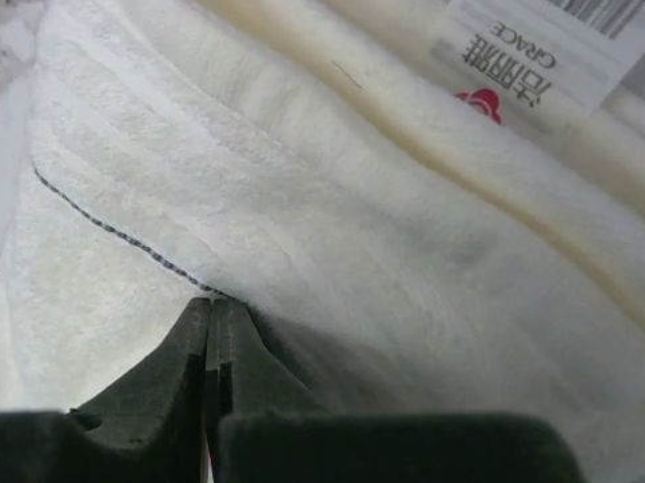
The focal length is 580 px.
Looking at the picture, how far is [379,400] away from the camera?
12.8 cm

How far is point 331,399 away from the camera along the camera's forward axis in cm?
13.3

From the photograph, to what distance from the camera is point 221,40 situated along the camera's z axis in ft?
0.412

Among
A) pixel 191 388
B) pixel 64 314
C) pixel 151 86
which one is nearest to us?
pixel 191 388

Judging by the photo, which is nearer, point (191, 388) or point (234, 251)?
point (191, 388)

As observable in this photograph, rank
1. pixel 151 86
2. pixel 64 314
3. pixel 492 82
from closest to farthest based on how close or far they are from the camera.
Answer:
pixel 492 82
pixel 151 86
pixel 64 314

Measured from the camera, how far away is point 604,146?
4.06 inches

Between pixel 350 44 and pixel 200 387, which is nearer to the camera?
pixel 200 387

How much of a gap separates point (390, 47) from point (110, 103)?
7.2cm

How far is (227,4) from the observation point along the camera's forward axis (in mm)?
128

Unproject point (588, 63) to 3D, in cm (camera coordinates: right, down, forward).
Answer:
(4.4, -3.0, 10.3)

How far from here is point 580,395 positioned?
0.353 feet

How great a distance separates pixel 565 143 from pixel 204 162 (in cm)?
7.5

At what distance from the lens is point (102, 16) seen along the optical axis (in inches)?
5.45

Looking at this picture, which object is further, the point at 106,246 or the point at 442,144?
the point at 106,246

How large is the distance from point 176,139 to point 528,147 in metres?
0.077

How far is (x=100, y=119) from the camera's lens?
0.475 feet

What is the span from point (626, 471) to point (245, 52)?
0.107m

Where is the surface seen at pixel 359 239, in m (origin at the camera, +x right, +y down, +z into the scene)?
(0.007, 0.000, 0.121)

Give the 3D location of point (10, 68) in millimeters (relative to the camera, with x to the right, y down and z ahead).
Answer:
(-112, -62, 194)

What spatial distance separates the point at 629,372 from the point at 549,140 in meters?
0.041

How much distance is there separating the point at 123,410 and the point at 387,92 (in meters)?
0.075

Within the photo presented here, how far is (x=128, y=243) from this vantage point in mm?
151
